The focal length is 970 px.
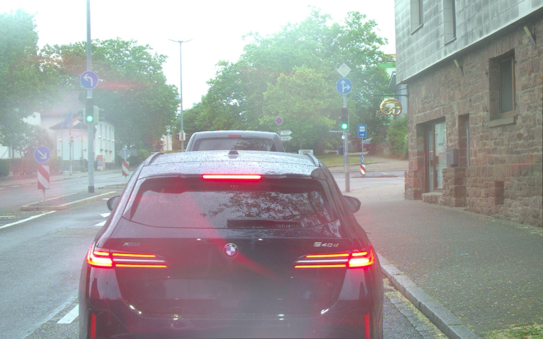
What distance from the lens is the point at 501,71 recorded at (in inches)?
747

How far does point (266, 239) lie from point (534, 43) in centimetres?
1244

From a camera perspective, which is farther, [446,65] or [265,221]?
[446,65]

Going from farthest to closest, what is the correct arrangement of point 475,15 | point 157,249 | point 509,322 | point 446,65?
point 446,65 → point 475,15 → point 509,322 → point 157,249

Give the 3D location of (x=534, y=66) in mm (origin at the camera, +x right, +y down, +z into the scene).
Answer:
(4559, -1713, 16698)

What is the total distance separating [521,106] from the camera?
1816 cm

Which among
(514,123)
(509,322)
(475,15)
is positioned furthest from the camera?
(475,15)

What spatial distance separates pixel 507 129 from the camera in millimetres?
18341

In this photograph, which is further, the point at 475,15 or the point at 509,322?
the point at 475,15

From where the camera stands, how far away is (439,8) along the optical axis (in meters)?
22.7

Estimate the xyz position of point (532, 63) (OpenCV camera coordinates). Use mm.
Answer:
(4569, -1770, 16874)

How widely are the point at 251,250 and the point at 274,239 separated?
14 cm

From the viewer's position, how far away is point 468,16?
20.2m

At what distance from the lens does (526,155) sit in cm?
1724

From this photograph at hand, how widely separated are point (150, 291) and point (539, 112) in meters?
12.4

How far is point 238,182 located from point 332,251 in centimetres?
65

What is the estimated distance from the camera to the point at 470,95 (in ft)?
69.4

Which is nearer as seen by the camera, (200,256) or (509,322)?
(200,256)

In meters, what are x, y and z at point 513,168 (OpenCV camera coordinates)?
(4.45, 0.04, 17.67)

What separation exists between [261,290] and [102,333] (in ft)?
2.98

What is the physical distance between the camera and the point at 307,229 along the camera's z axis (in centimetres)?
527

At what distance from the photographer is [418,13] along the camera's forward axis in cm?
2523

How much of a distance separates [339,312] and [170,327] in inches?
36.7
